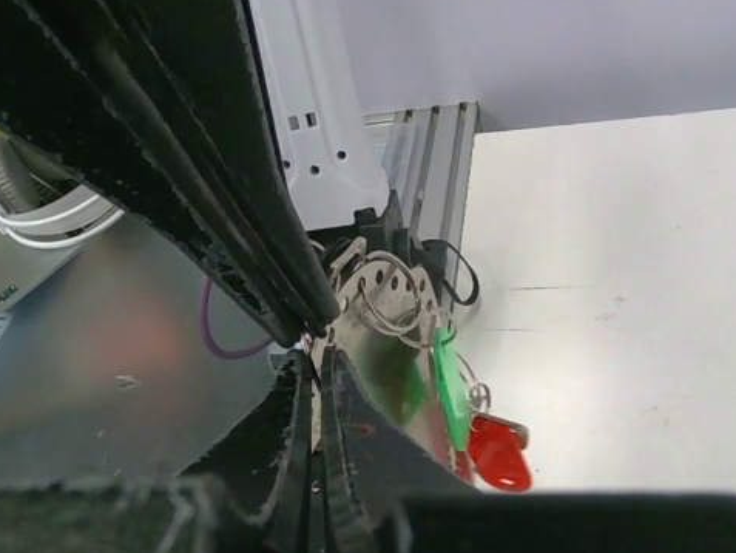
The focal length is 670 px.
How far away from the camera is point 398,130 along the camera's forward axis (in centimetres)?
71.4

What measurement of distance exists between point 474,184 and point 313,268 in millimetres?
517

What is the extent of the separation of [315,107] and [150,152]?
11.74 inches

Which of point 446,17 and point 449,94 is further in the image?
point 449,94

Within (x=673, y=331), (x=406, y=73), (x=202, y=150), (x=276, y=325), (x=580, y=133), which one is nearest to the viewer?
(x=202, y=150)

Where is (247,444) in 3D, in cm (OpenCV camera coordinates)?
(-1.7, 2.3, 9.0)

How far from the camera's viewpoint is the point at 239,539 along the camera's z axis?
0.040 m

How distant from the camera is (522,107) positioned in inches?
28.71

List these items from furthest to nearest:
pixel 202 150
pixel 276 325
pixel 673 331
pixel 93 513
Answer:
1. pixel 673 331
2. pixel 276 325
3. pixel 202 150
4. pixel 93 513

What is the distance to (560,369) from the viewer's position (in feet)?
1.561

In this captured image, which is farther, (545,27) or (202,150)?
(545,27)

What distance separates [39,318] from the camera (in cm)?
66.1

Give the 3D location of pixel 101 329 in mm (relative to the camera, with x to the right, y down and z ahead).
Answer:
(-258, 51, 626)

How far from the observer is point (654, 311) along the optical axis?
19.28 inches

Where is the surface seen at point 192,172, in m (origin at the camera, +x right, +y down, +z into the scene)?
(-0.029, -0.017, 0.109)

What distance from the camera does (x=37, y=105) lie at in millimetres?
90

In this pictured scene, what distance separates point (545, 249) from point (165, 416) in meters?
0.339

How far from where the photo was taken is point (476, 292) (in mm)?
543

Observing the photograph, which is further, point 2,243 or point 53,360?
point 2,243

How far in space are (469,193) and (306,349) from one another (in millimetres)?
497

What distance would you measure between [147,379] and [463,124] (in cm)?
40.1

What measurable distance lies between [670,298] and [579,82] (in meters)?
0.297

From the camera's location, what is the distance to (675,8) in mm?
627
